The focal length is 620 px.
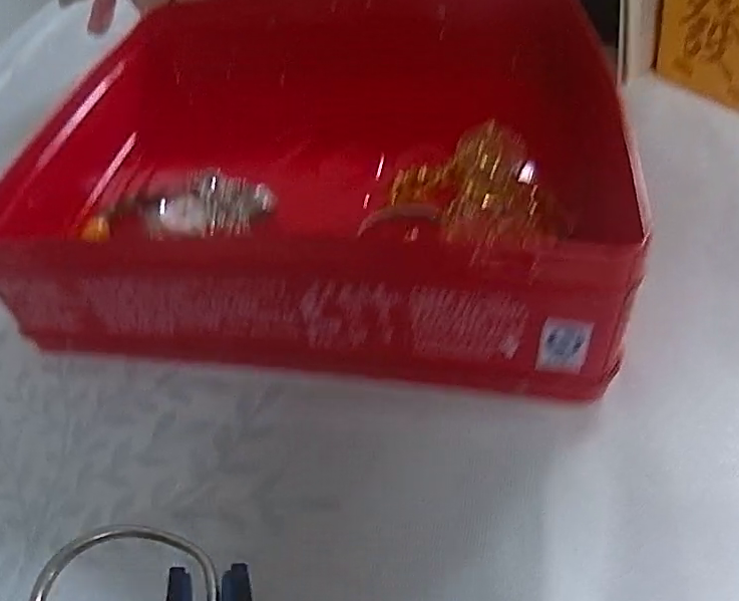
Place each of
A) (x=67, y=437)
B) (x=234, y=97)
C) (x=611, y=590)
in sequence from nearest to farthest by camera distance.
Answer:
(x=611, y=590) → (x=67, y=437) → (x=234, y=97)

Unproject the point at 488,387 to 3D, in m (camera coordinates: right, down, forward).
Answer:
(0.041, 0.028, 0.207)

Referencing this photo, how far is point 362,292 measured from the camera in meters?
0.186

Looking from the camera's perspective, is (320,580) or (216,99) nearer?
(320,580)

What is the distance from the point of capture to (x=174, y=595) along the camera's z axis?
0.306 ft

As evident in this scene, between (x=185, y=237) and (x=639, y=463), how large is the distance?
0.162 meters

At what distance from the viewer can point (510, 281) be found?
17.0cm

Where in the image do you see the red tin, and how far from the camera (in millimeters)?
[306,326], 203 millimeters

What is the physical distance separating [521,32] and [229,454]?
0.938 ft

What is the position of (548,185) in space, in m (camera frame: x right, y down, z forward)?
(0.087, -0.056, 0.283)

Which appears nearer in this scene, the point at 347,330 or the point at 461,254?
the point at 461,254

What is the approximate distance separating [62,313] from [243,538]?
11.8 centimetres

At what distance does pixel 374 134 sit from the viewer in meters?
0.328

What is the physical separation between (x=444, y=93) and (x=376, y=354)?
20.2 cm

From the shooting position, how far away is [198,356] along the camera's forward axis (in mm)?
229

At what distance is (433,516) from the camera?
0.183m

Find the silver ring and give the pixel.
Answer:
(105, 547)

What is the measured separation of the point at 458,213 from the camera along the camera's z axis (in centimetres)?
25.9

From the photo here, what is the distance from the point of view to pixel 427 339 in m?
0.196
